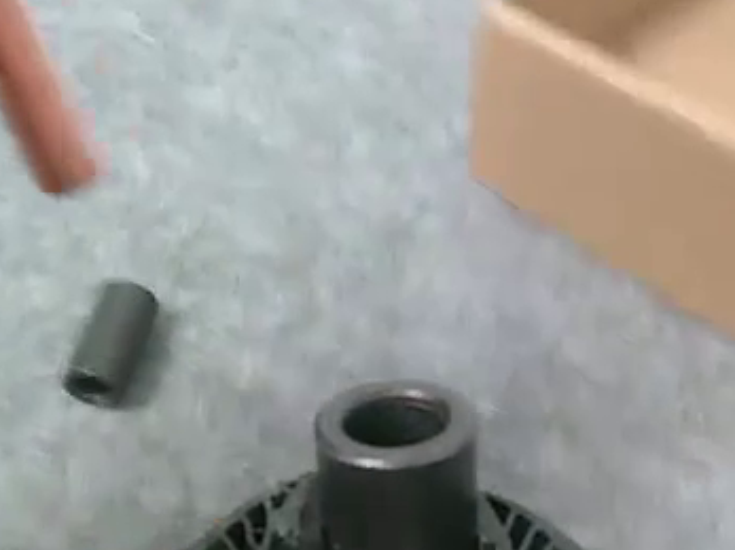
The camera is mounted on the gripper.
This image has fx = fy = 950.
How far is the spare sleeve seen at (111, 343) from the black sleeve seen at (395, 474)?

The spare sleeve seen at (111, 343) and the black sleeve seen at (395, 474) are 179 millimeters apart.

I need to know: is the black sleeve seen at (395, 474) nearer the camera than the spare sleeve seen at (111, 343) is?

yes

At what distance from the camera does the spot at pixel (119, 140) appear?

The range from the camera to the spot at pixel (119, 140) is 350 millimeters.

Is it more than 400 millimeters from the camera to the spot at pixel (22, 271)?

no

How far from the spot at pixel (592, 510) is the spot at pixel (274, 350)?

Between the spot at pixel (274, 350) and the spot at pixel (592, 510), the distance is 105 millimeters.

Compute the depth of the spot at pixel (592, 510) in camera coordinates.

From the lens, the spot at pixel (592, 510) is about 255 millimeters away.

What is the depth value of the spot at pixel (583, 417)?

The distance from the camera to the spot at pixel (583, 417) comes out to 274 millimeters.

